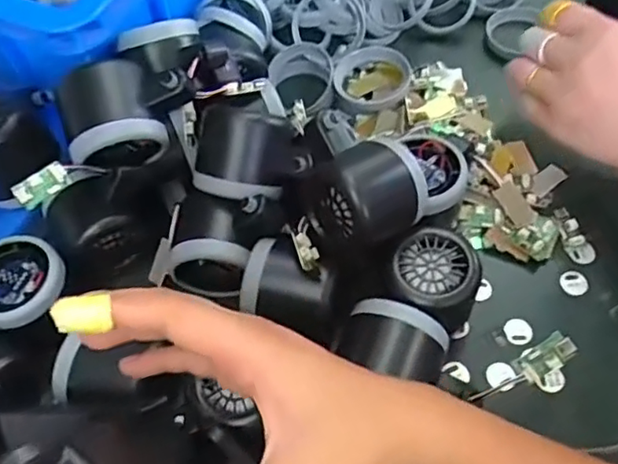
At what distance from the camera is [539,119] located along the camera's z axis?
0.39 m

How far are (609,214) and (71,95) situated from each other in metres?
0.36

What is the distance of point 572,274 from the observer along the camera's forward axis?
1.263 ft

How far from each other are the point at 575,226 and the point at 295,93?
0.801 feet

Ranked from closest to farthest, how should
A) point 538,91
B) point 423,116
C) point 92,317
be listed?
point 92,317 < point 538,91 < point 423,116

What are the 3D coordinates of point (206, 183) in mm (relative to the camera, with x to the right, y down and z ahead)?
(-65, -30, 369)

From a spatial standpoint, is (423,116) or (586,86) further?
(423,116)

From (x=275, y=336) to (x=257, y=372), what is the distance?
0.02 m

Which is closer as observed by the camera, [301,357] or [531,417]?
[301,357]

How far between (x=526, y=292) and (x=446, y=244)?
8.0 centimetres

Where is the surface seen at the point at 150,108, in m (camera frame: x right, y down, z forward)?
(-0.096, -0.075, 0.355)

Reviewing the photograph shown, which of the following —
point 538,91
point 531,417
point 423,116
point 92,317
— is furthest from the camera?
point 423,116

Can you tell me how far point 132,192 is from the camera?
0.38 meters

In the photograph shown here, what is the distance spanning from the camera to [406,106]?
0.45 metres

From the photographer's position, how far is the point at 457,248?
0.34 m

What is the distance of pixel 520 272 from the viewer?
0.39 metres

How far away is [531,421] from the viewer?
33.7cm

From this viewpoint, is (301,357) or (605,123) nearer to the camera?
(301,357)

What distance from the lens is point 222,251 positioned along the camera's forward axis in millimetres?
353

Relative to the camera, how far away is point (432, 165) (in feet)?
1.23

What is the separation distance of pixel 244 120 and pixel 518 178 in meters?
0.20

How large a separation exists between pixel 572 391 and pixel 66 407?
0.29m

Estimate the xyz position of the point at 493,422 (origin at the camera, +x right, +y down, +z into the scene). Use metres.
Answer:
(0.083, 0.086, 0.263)
